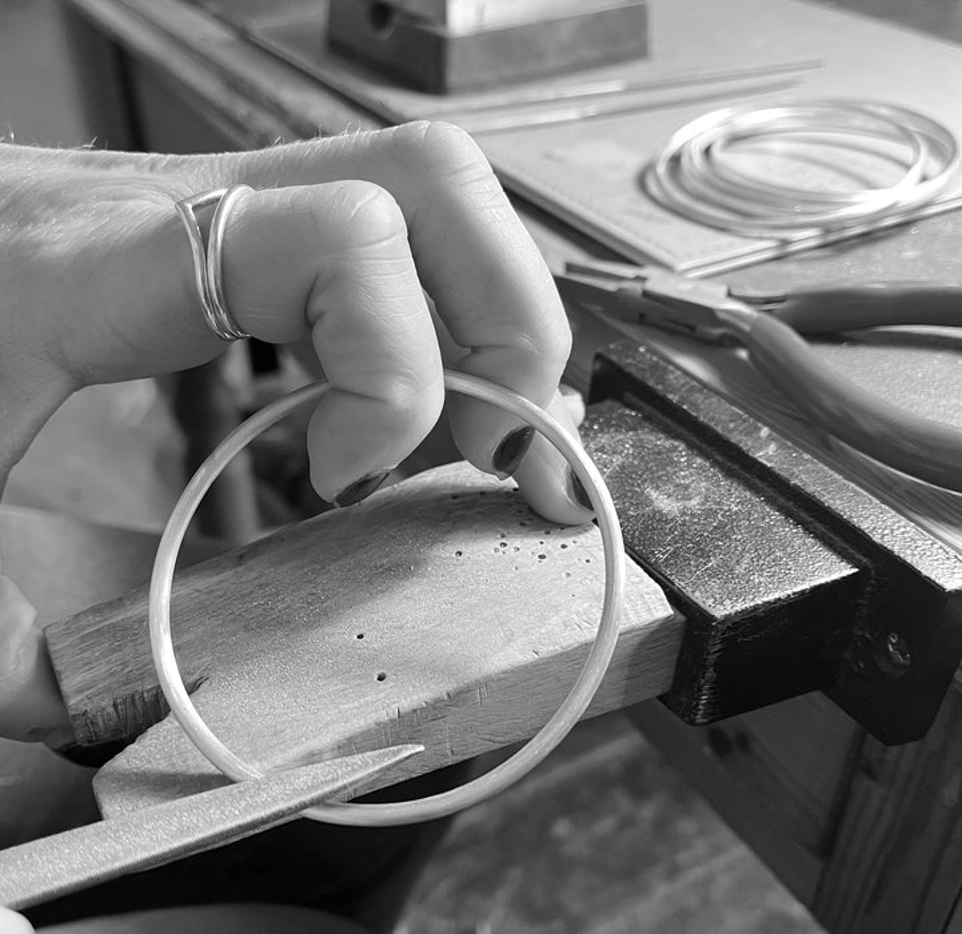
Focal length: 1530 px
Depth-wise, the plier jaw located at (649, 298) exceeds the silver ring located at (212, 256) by 2.9 in.
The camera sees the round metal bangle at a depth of 8.6 in.
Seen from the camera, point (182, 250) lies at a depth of 9.1 in.
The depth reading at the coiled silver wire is 13.8 in.
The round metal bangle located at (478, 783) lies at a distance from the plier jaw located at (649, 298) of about 4.7 in.
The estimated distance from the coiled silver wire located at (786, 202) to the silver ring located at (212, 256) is 6.6 in.
